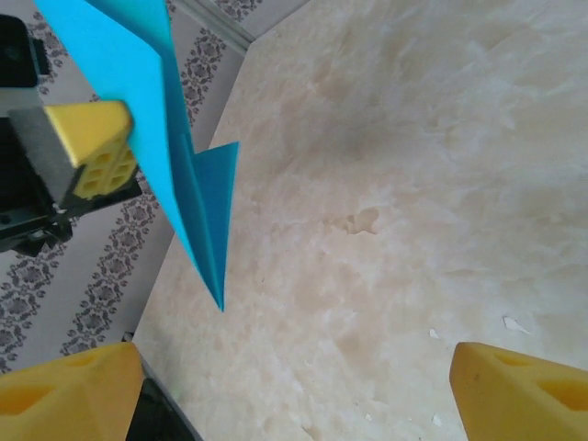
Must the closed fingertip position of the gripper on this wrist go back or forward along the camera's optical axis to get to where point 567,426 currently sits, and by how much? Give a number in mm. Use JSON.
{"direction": "back", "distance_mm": 37}

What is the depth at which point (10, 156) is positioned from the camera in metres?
0.208

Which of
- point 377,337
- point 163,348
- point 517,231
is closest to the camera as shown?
point 517,231

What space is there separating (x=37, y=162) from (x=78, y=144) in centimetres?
3.4

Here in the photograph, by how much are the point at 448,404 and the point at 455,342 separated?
3.9cm

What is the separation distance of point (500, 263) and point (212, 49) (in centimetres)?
82.2

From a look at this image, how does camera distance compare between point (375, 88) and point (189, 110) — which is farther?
point (189, 110)

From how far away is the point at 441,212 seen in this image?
286mm

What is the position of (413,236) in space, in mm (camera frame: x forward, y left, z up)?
(298, -99, -10)

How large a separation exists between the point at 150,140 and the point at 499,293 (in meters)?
0.230

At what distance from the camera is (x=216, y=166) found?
21.5 centimetres

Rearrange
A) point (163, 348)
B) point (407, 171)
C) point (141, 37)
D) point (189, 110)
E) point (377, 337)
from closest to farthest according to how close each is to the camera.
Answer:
point (141, 37) → point (377, 337) → point (407, 171) → point (163, 348) → point (189, 110)

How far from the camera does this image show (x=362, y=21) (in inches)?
19.19

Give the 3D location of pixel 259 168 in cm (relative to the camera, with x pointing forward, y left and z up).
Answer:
(56.2, 5.4, 8.7)

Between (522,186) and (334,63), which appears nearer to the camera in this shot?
(522,186)

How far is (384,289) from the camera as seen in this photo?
0.301 m

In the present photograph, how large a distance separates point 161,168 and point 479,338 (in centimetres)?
21.8

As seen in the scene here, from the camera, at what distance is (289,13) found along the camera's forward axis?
0.726 m

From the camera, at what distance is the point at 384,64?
1.357ft

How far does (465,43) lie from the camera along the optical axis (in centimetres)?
33.1

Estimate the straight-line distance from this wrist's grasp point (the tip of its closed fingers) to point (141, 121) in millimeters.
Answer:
154

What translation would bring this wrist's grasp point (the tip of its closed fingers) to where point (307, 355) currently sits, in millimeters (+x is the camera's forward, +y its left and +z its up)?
(247, -12, -88)

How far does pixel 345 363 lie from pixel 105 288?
606mm

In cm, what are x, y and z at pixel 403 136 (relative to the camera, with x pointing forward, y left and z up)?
(34.9, -10.6, 8.5)

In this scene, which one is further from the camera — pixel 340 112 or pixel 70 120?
pixel 340 112

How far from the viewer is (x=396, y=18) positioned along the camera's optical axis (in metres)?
0.428

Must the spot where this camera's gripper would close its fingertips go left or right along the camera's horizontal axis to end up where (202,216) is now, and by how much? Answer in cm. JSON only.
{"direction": "left", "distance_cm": 5.0}
